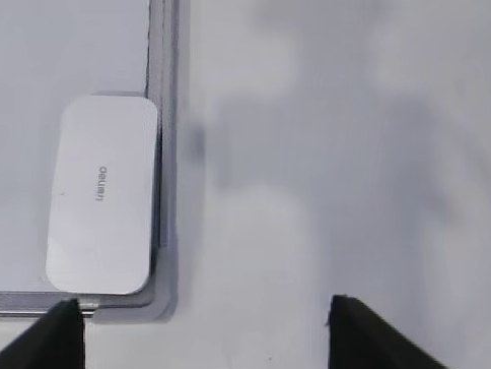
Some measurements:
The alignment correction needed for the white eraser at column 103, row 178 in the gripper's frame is 5.8 centimetres left and 2.7 centimetres down.
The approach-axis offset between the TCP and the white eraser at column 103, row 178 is 19.1 centimetres.
